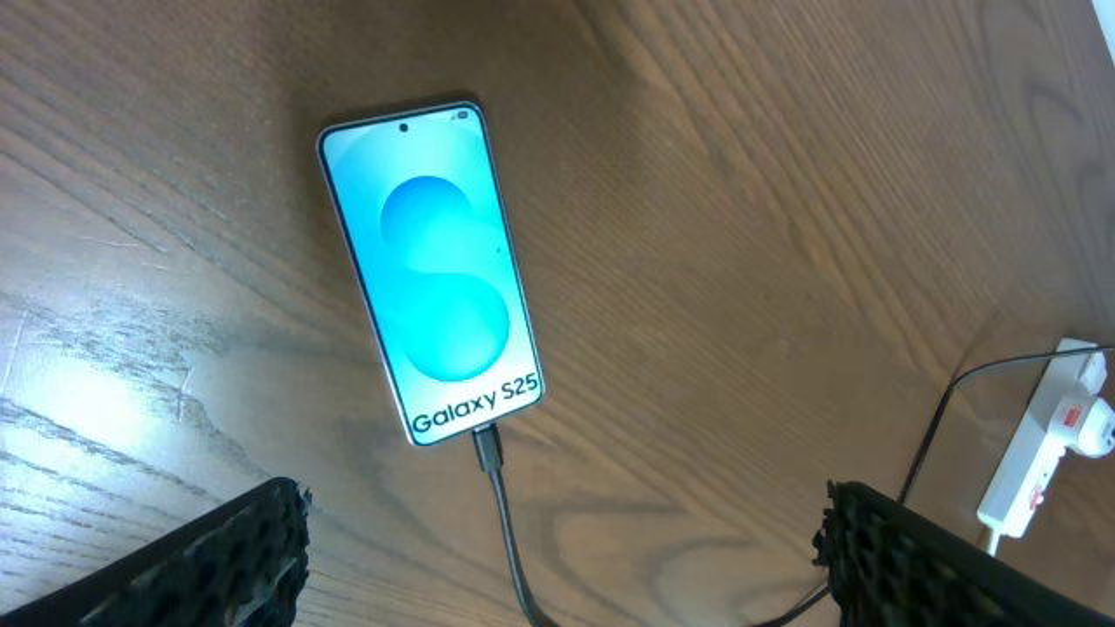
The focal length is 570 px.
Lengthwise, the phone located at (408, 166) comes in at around 14 centimetres.
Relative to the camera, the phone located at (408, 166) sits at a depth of 23 centimetres.
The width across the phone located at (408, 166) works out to 7 centimetres.
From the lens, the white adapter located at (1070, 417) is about 53 centimetres away.
